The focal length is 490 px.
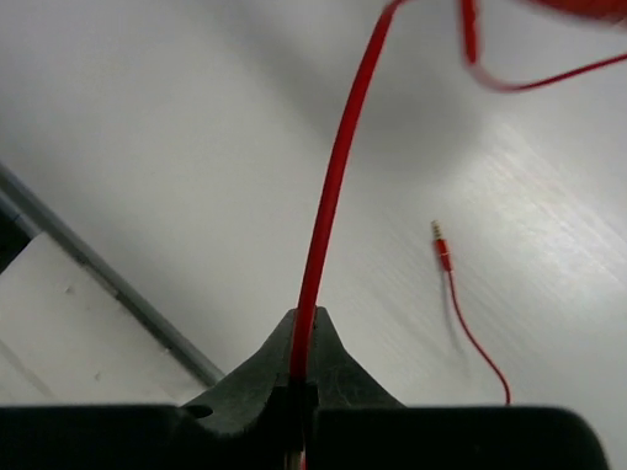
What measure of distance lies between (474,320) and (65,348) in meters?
0.309

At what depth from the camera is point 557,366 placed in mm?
348

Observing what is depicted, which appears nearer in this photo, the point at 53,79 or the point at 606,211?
the point at 606,211

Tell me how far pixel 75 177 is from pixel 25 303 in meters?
0.104

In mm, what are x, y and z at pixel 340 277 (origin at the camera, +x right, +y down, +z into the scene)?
(20, 31, 358)

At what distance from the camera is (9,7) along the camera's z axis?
1.222 feet

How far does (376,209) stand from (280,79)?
0.118 metres

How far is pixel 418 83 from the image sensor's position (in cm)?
35.2

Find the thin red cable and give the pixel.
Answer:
(336, 191)

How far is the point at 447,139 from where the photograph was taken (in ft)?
1.152

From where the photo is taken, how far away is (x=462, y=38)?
13.75 inches

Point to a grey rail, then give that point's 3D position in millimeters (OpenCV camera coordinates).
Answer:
(76, 256), at (-180, 17, 373)

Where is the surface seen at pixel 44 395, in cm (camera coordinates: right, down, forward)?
(-20.6, 12.4, 37.1)

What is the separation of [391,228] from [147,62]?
0.218 meters

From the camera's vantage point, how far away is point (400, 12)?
1.155 ft

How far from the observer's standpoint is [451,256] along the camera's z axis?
35.2cm

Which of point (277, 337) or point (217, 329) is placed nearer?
point (277, 337)

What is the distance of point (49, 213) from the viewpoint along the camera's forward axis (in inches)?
14.70

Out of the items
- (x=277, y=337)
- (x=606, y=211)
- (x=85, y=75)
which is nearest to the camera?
(x=277, y=337)
